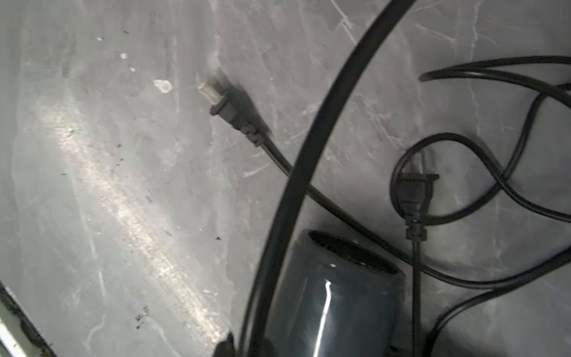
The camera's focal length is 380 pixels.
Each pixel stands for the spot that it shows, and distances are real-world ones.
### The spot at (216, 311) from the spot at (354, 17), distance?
around 0.23 metres

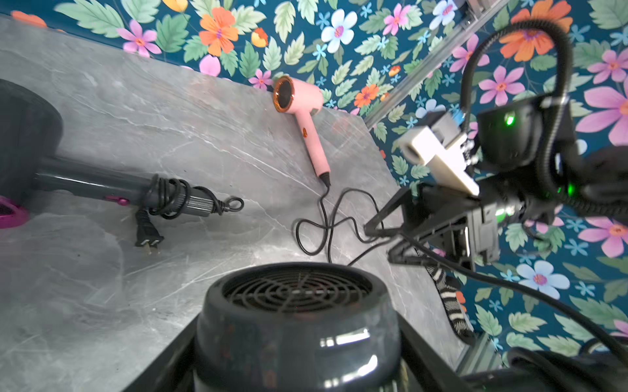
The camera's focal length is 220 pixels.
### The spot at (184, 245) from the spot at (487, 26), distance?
around 0.86 metres

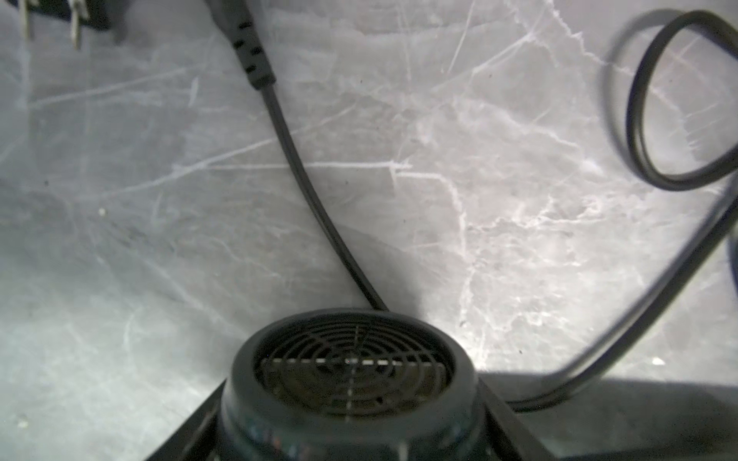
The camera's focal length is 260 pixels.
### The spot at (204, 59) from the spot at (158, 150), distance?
around 0.04 metres

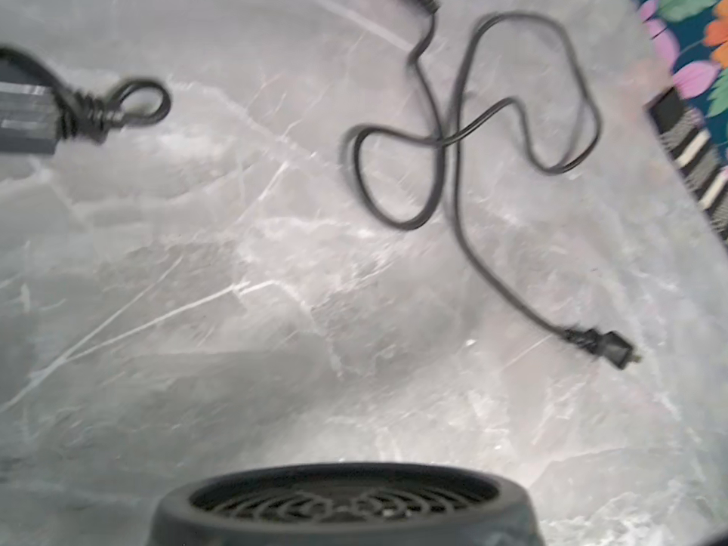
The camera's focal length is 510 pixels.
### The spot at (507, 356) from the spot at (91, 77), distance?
around 0.27 metres

